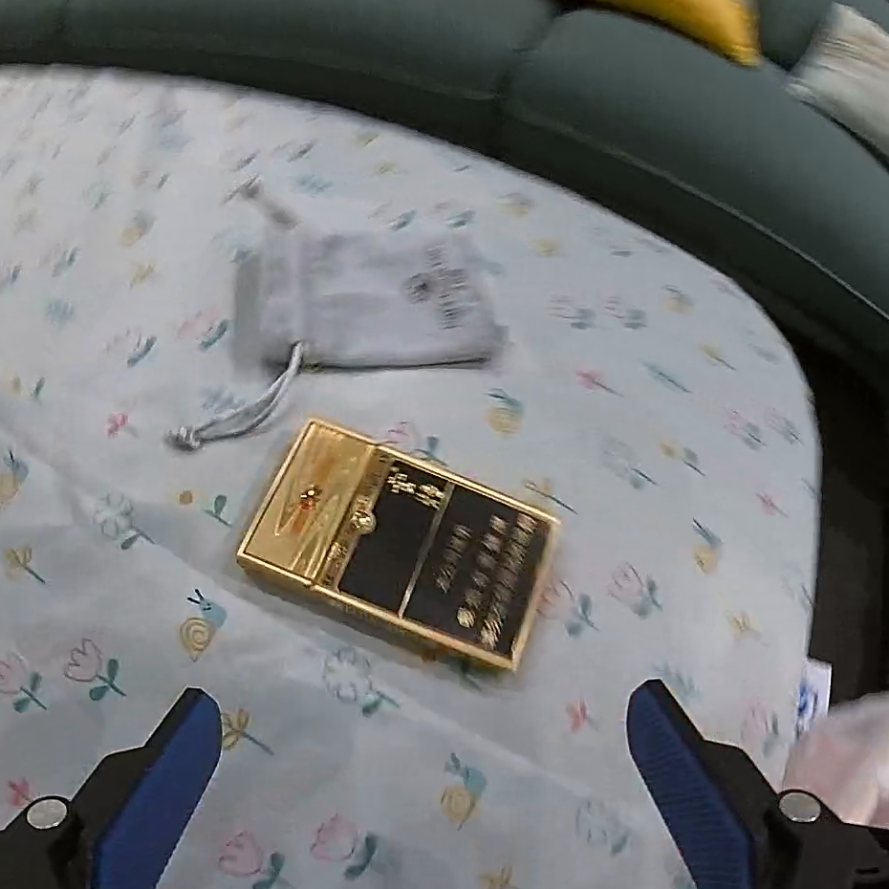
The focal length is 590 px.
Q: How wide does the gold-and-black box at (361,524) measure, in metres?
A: Around 0.055 metres, I'd say.
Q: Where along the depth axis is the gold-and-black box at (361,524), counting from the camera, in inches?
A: I'd estimate 7.2 inches.
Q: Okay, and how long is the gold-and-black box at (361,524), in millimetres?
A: 92 millimetres end to end.
